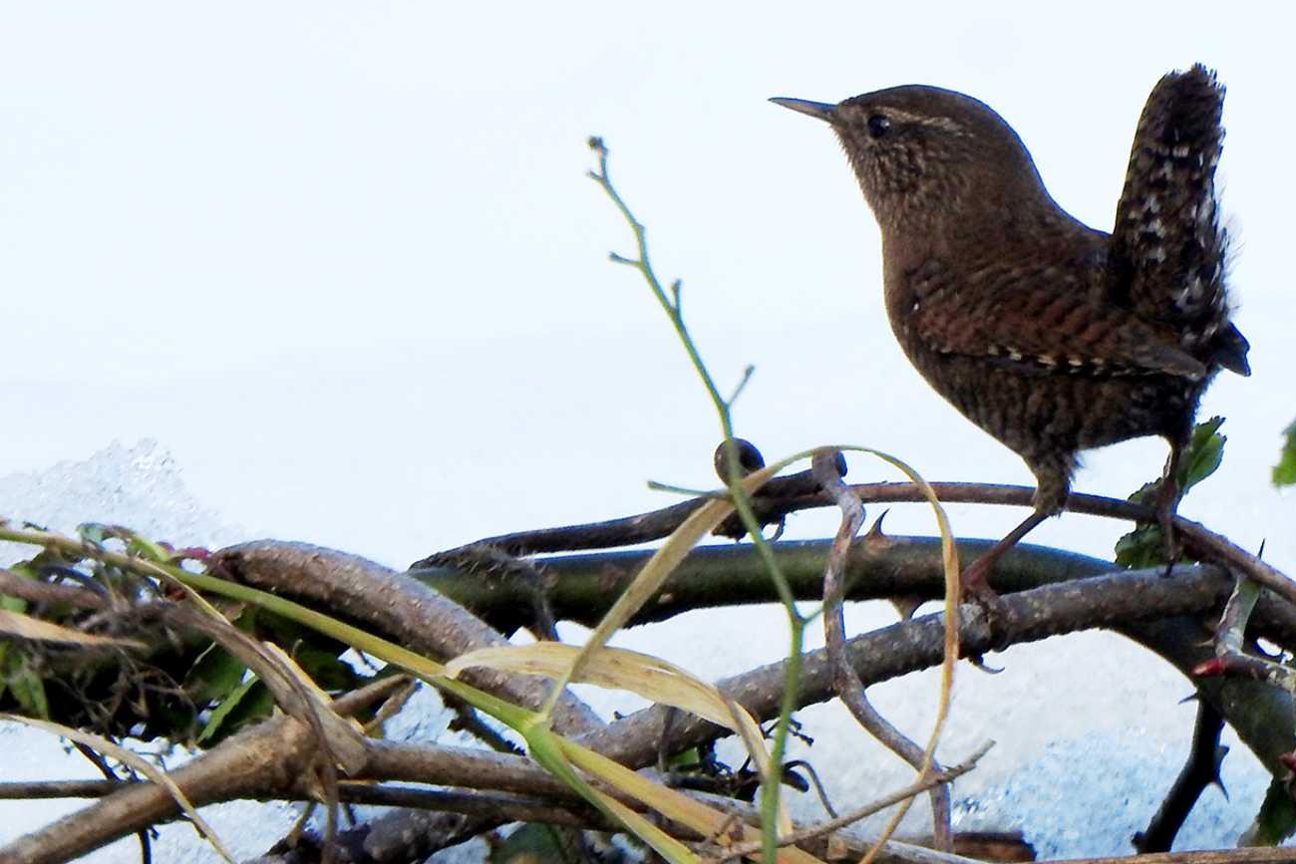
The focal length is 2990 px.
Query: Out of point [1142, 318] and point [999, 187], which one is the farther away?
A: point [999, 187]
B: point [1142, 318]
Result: A
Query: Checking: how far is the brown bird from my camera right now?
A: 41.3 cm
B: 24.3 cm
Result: A
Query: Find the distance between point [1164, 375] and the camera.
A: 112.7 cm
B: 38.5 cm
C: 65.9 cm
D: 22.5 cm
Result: B
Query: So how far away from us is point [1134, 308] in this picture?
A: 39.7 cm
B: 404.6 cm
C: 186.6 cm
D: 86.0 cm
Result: A
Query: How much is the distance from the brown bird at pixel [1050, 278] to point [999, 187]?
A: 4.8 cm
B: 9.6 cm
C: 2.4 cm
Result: A
